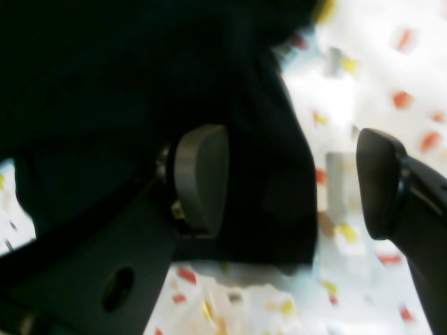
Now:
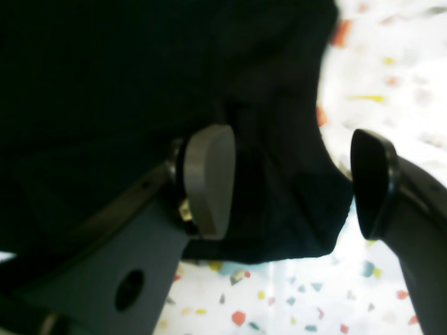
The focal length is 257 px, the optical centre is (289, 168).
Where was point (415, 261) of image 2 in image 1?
on the gripper
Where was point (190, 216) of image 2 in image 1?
on the gripper
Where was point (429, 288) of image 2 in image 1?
on the gripper
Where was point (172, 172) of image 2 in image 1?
on the gripper
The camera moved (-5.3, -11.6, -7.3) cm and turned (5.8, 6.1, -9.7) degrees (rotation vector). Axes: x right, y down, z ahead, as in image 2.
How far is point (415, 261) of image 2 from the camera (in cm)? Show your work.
Same point in image 1: it moves with the camera, so can't triangulate
Estimated depth ≈ 7.5 cm
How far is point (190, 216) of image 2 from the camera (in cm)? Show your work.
Same point in image 1: it moves with the camera, so can't triangulate
Estimated depth ≈ 8.8 cm
